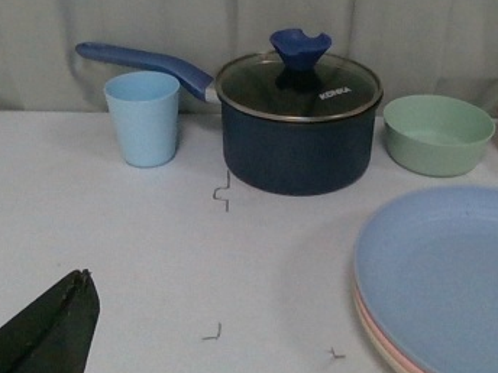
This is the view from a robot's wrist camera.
1. Along the direction of approach, how far does the blue plate at (x=465, y=269) lie ahead of the tips (centimetres)? A rough figure will do.
28 cm.
2. Looking at the image, does the blue plate at (x=465, y=269) sit to the right of the end effector? (Y/N)
Y.
